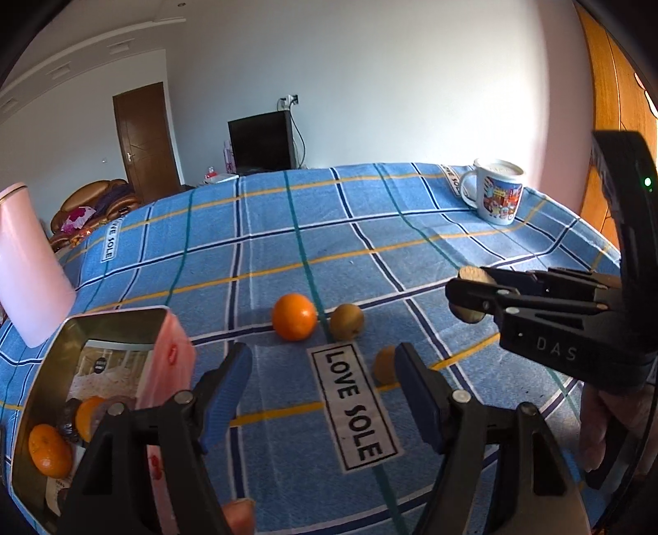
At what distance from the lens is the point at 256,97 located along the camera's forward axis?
1565 millimetres

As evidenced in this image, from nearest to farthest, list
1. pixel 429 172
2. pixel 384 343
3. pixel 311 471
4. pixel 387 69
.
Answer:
1. pixel 311 471
2. pixel 384 343
3. pixel 429 172
4. pixel 387 69

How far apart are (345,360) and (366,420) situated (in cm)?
4.8

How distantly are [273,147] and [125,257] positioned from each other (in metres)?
1.469

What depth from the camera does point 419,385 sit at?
82 millimetres

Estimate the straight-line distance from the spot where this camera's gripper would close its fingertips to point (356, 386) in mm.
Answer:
49

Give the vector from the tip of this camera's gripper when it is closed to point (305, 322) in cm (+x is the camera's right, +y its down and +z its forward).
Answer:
(-1.2, -0.5, 4.9)

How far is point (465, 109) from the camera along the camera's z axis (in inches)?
30.59

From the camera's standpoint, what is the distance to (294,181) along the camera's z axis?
0.366 metres

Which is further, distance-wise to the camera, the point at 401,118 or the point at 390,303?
the point at 401,118

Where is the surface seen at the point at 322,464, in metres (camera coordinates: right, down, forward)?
(0.000, 0.102, 0.113)

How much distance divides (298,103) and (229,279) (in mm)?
1612

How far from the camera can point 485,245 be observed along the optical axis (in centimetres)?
28.5

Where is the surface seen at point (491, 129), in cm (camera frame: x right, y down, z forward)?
(72.9, -65.6, 74.9)

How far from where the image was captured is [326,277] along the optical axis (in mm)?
250

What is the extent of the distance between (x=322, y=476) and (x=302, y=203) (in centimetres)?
33.0

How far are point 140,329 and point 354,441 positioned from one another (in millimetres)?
186

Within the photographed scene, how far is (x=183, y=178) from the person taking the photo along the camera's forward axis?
363.4cm

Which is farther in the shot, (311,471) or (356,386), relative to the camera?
(356,386)

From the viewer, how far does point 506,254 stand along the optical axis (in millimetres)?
263

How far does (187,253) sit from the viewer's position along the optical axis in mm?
301

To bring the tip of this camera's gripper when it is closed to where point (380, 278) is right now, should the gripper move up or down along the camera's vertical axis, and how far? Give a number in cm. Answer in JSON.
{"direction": "up", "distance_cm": 3.7}

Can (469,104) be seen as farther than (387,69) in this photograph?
No

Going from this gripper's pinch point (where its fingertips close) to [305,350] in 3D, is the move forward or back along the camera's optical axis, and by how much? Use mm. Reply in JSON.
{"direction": "forward", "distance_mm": 51}

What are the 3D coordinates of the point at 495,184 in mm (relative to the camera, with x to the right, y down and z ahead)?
(270, -150, 302)

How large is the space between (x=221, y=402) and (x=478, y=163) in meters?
0.445

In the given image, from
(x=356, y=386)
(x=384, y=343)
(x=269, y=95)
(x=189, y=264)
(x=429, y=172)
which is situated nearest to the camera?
(x=356, y=386)
